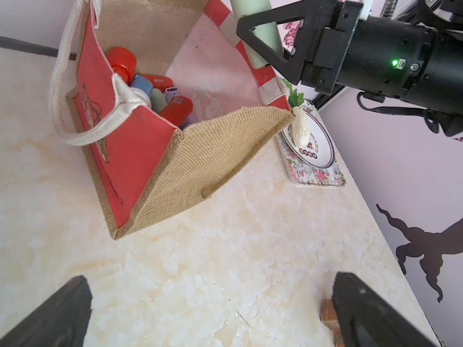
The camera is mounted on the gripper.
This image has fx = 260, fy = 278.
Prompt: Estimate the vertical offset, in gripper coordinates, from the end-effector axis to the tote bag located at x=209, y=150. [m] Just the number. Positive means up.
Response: -0.043

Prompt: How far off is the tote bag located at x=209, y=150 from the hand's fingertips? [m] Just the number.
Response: 0.195

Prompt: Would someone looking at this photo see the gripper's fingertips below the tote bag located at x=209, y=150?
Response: yes

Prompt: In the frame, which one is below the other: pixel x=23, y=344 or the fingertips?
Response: pixel x=23, y=344

